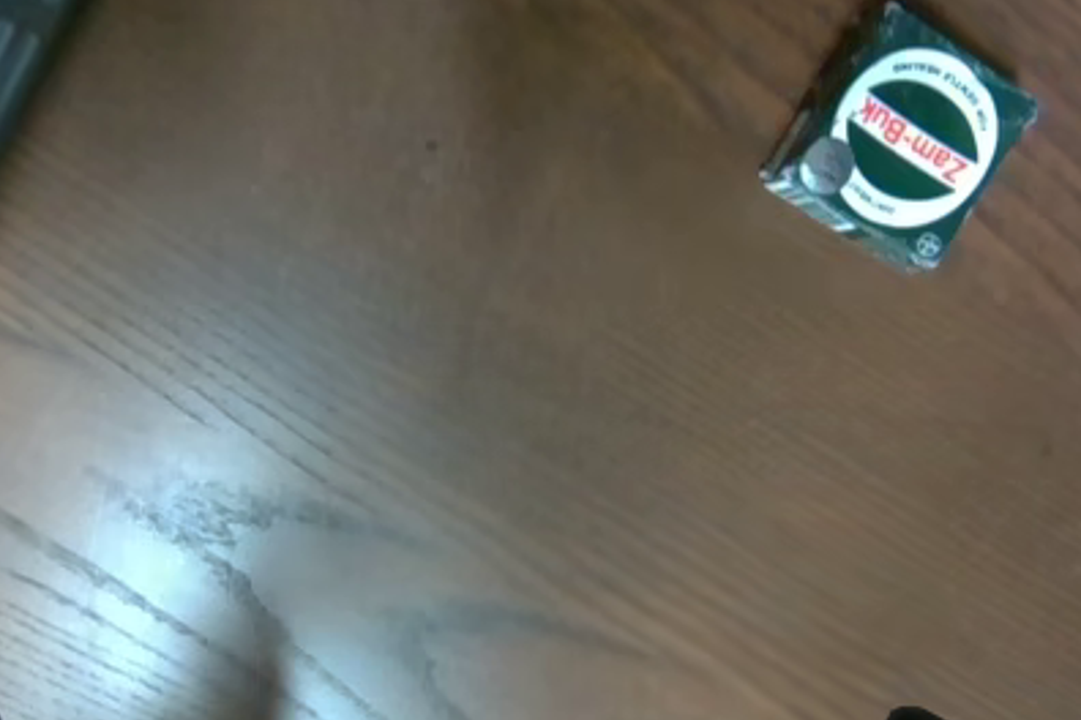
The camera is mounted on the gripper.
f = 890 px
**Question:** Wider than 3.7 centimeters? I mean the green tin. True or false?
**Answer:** True

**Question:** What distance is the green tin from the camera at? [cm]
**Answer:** The photo places the green tin at a depth of 28.6 centimeters.

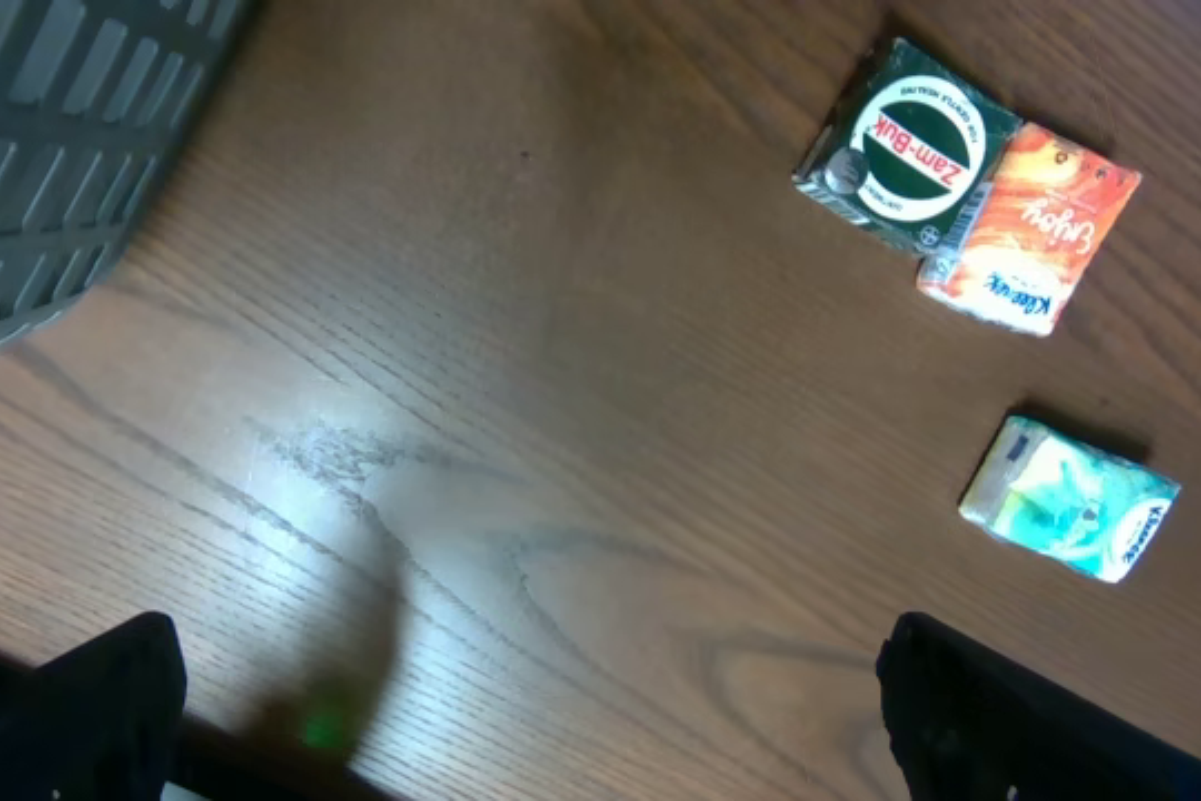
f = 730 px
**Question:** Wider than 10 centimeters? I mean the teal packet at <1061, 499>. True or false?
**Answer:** False

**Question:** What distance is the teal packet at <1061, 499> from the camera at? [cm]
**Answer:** The photo places the teal packet at <1061, 499> at a depth of 31.8 centimeters.

